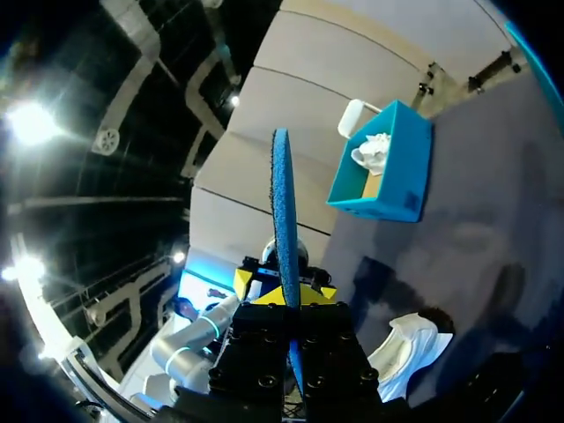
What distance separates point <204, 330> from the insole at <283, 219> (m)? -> 0.64 m.
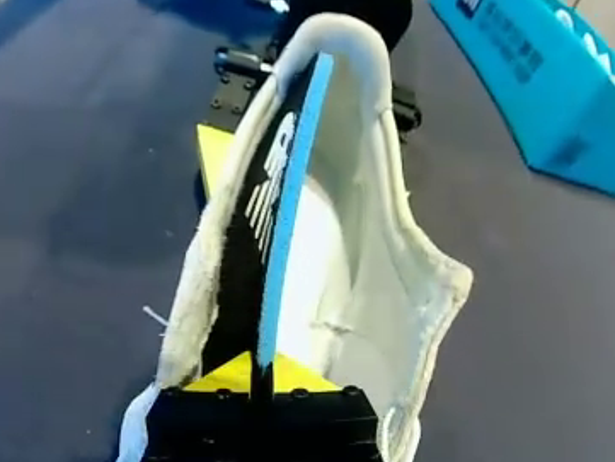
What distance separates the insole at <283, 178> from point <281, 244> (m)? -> 0.02 m.
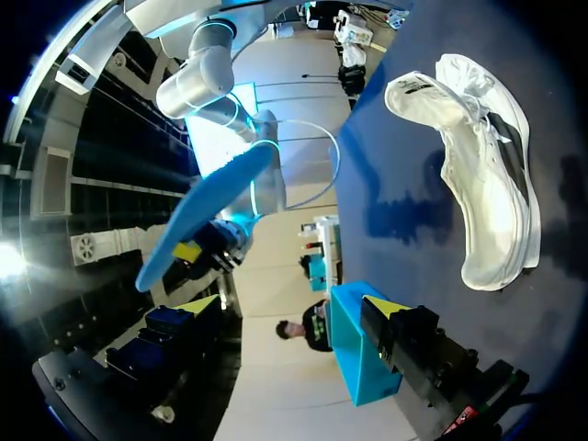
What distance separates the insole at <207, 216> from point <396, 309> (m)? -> 0.21 m.
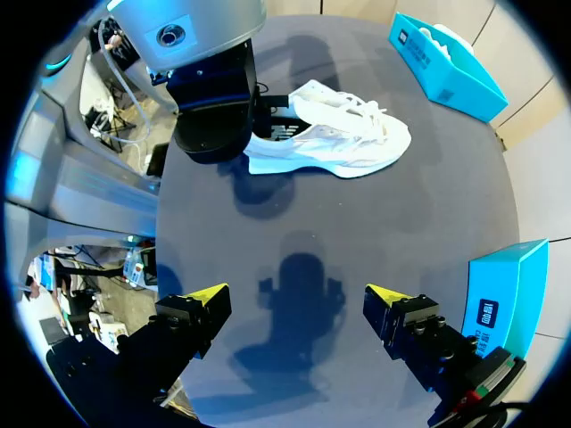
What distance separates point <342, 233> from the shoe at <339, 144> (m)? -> 0.14 m.
